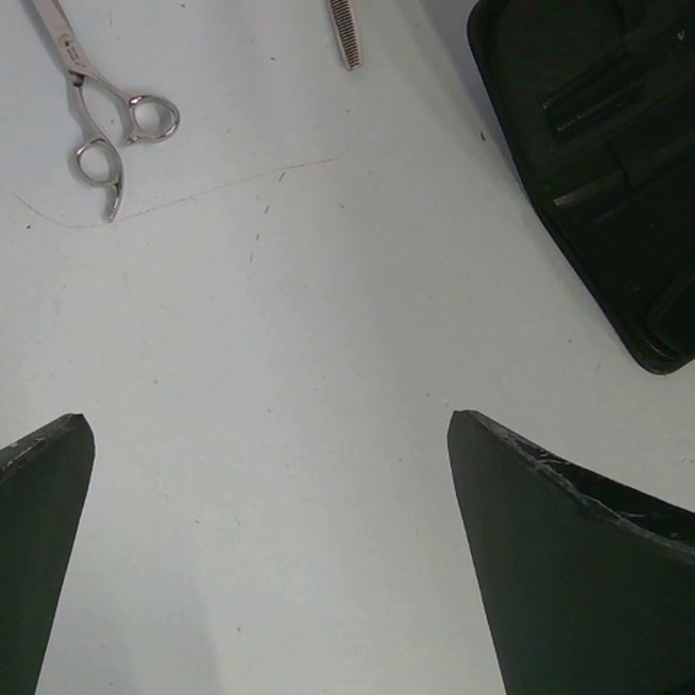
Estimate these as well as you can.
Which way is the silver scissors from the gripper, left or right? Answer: Left
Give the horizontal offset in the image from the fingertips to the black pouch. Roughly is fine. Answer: 23 centimetres to the right
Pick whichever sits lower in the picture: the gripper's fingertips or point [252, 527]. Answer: Point [252, 527]
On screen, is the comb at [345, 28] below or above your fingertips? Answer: Above
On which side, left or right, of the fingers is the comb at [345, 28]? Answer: Right
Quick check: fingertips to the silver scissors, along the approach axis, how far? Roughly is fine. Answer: Around 24 centimetres
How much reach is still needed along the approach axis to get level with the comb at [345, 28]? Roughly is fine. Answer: Around 27 centimetres
